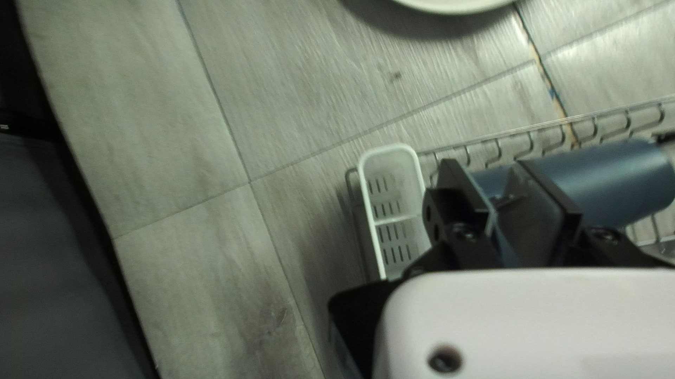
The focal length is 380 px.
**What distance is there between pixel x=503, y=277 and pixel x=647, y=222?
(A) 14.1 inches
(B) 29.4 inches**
(A)

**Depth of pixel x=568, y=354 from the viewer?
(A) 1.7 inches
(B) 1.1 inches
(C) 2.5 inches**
(C)

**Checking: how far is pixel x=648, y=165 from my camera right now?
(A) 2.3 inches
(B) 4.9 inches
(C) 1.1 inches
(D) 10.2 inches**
(D)

